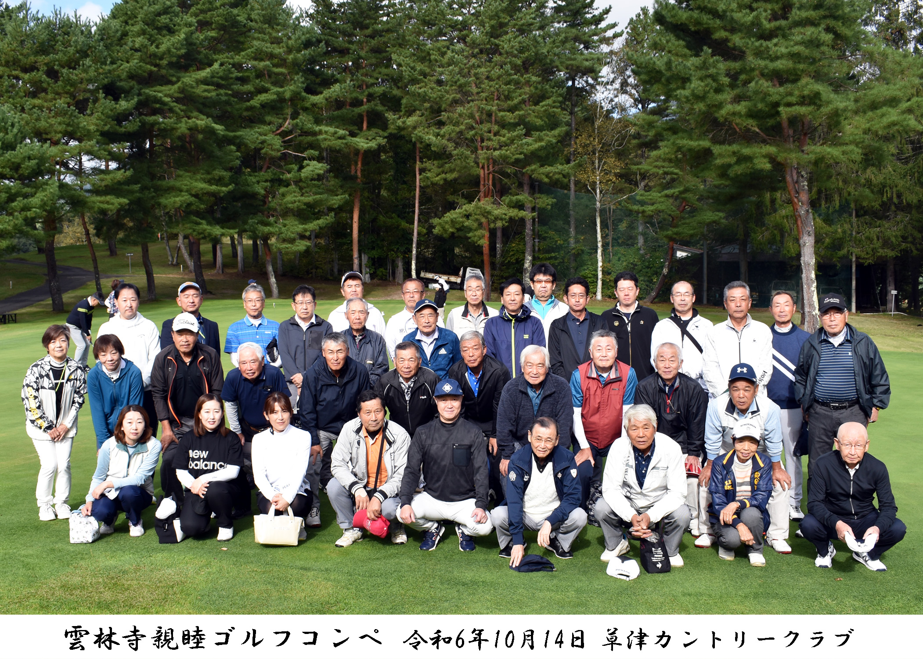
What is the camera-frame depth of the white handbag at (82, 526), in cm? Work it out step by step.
Opposite edges: (77, 510), (77, 543)
Actual size parallel to the image plane ≈ 25.8 cm
Size in pixels = 543 - 510 = 33 px
Focal length ≈ 680 px
Distance = focal length * actual size / size in pixels = 680 * 25.8 / 33 = 531.6 cm
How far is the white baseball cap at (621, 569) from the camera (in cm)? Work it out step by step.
Opposite edges: (606, 569), (639, 569)
Actual size parallel to the image plane ≈ 23.2 cm
Size in pixels = 639 - 606 = 33 px
Distance = focal length * actual size / size in pixels = 680 * 23.2 / 33 = 478.1 cm
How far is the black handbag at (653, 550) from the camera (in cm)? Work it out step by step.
Opposite edges: (659, 521), (668, 572)
Actual size parallel to the image plane ≈ 36.3 cm
Size in pixels = sqrt((668 - 659)^2 + (572 - 521)^2) = 52 px
Distance = focal length * actual size / size in pixels = 680 * 36.3 / 52 = 474.7 cm
